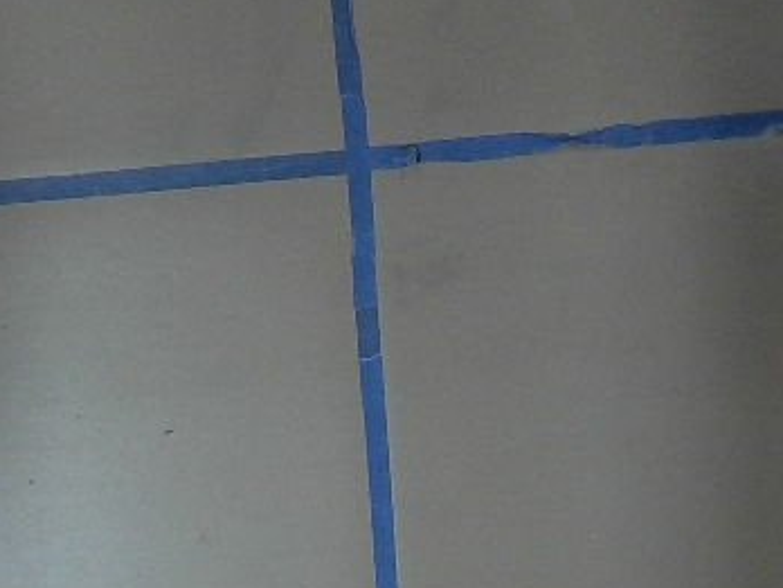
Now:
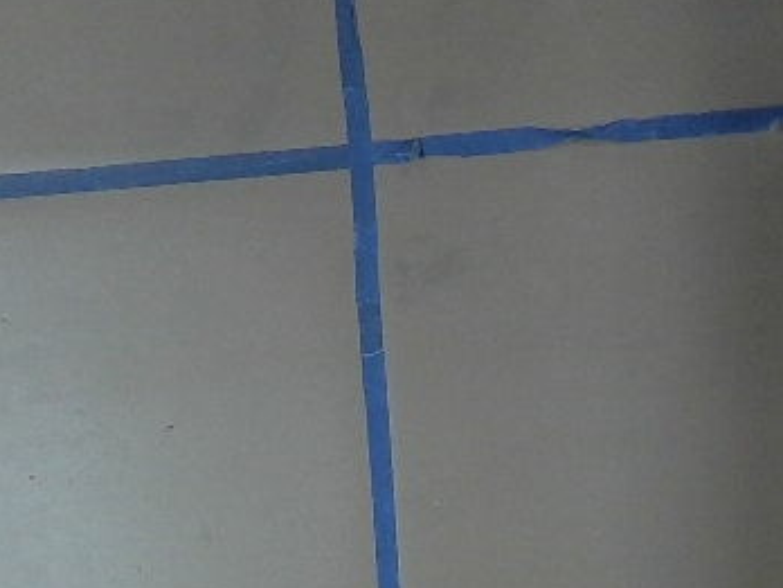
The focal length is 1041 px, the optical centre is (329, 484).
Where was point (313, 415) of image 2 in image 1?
[311, 419]
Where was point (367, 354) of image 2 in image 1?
[365, 359]
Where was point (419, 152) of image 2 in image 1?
[416, 157]
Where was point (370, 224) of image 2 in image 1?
[367, 228]
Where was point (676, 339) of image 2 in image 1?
[673, 342]
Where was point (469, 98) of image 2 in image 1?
[465, 102]
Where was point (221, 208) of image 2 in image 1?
[219, 213]
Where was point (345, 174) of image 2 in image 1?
[343, 179]
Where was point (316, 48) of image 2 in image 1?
[313, 53]
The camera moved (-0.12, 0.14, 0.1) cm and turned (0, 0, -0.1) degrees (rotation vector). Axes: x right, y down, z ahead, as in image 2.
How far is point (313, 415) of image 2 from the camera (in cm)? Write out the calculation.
Same point in image 1: (311, 419)
Lens distortion: small
Without the rotation = (311, 419) rotated by (0, 0, 0.1) degrees = (311, 419)
Shift in y = 419 - 415 = 4 px, too small to triangulate
Depth by eye ≈ 47.0 cm
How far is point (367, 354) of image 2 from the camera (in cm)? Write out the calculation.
Same point in image 1: (365, 359)
Lens distortion: small
Without the rotation = (365, 359) rotated by (0, 0, 0.1) degrees = (365, 359)
Shift in y = 359 - 354 = 5 px, too small to triangulate
Depth by eye ≈ 46.4 cm
